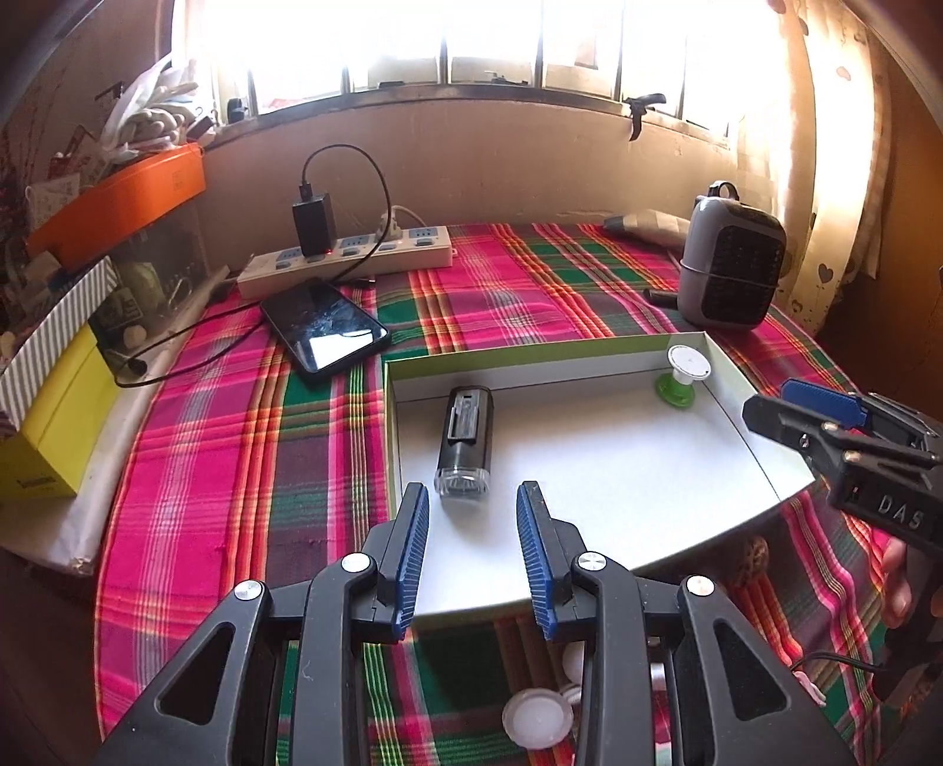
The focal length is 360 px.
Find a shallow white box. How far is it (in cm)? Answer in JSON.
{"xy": [653, 479], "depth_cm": 19.2}
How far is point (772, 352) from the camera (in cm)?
28.9
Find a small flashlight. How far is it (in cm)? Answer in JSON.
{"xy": [463, 474], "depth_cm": 17.3}
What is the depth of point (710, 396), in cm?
23.9
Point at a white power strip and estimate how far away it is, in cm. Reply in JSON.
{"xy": [424, 248], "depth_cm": 36.5}
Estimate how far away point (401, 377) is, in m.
0.221
